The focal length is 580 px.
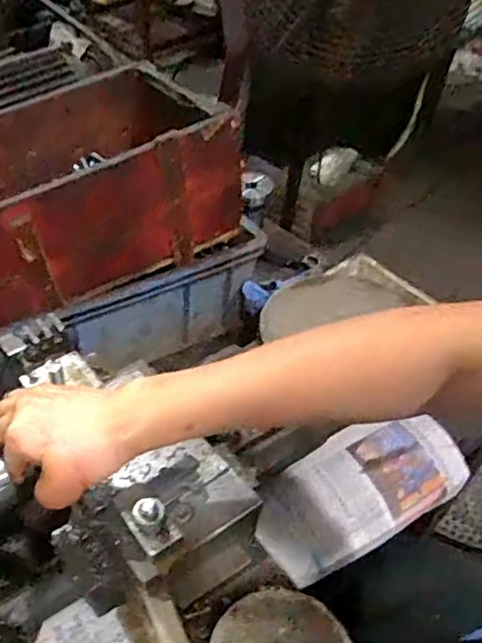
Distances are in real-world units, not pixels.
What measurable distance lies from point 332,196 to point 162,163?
72.83 inches

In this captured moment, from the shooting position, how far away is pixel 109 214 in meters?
0.668

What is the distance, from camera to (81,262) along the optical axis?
2.210 feet

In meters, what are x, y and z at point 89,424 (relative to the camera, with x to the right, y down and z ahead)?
(-0.104, 0.070, 0.377)

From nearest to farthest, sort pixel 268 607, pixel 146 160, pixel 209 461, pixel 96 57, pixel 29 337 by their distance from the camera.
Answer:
pixel 268 607
pixel 209 461
pixel 29 337
pixel 146 160
pixel 96 57

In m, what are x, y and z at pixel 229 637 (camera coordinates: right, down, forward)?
(-0.008, 0.225, 0.392)

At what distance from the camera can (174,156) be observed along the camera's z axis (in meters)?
0.672

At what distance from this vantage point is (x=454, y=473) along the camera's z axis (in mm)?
726

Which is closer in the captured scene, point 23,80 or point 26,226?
point 26,226

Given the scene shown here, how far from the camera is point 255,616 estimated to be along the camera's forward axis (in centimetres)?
40.7

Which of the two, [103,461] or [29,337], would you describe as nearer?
[103,461]

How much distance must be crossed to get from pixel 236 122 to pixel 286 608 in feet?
1.681

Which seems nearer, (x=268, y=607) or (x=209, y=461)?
(x=268, y=607)

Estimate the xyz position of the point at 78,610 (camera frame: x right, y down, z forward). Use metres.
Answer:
(-0.158, 0.283, 0.516)

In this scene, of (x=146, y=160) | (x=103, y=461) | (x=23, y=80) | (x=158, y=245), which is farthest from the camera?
(x=23, y=80)

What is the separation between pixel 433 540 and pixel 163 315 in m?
1.009

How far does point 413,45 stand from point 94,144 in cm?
197.4

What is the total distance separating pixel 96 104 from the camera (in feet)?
2.659

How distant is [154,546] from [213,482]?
0.096 meters

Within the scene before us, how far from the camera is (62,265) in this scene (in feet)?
2.164

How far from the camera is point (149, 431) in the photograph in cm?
38.1

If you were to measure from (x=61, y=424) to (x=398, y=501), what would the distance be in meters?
0.446

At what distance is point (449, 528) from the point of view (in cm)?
147.7
